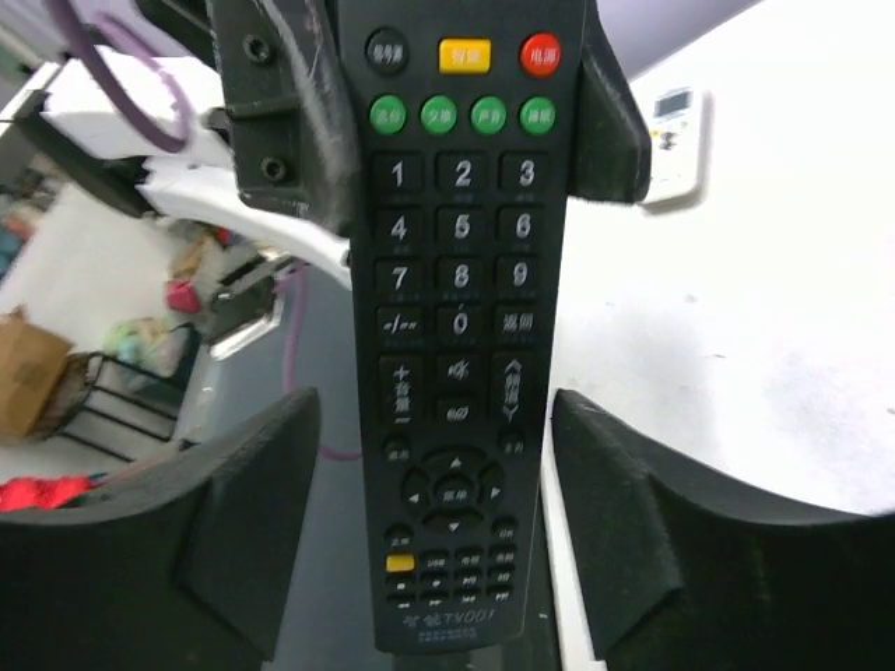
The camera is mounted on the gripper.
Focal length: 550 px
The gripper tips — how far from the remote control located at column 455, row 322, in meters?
0.031 m.

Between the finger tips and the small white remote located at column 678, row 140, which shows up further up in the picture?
The small white remote located at column 678, row 140.

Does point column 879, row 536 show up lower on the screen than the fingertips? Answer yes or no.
Yes.

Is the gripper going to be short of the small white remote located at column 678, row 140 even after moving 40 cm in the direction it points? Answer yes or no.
No.

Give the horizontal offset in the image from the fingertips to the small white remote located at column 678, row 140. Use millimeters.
197 mm to the right.

